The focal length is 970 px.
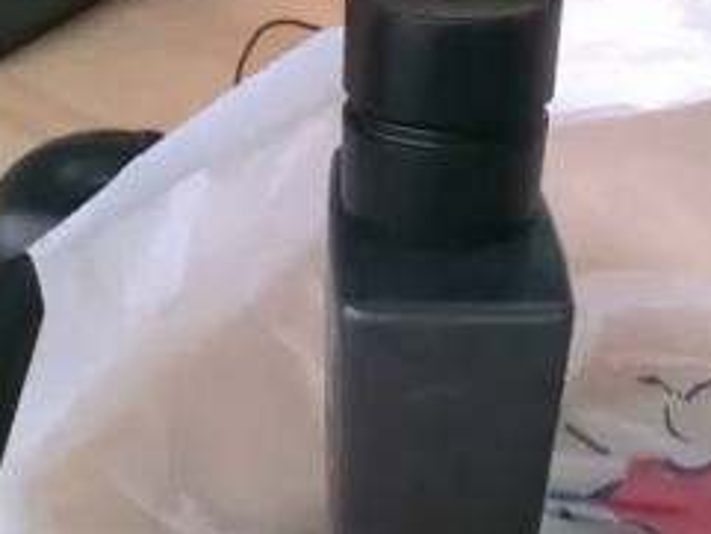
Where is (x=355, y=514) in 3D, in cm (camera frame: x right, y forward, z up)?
(0.0, 15.4, -4.0)

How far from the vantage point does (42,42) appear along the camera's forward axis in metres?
0.511

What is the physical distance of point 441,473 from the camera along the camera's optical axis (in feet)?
0.489

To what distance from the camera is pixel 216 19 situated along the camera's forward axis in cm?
53.7

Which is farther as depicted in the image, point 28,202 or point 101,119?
point 101,119

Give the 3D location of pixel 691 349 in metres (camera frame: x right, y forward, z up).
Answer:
(0.085, 0.243, -0.021)

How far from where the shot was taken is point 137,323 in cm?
18.3

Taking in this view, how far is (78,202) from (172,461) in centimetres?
13.5

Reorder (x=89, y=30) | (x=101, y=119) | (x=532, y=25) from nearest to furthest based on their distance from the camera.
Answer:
(x=532, y=25)
(x=101, y=119)
(x=89, y=30)

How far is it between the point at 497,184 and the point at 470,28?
0.023 metres

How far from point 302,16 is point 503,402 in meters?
0.427

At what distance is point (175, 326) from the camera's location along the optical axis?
0.627 ft

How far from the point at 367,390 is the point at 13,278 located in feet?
0.174

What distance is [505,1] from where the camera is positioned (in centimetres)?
13.5

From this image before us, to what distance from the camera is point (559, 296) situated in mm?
136

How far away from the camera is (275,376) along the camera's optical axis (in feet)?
0.706

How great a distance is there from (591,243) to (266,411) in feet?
0.320

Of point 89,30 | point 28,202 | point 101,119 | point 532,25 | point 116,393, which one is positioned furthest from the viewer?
point 89,30

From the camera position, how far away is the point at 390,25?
0.135 metres

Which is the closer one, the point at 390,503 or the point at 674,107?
the point at 390,503

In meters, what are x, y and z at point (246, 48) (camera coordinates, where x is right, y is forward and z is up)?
(-0.056, 0.498, 0.110)

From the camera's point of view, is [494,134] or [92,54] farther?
[92,54]

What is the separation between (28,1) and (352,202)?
0.443 m
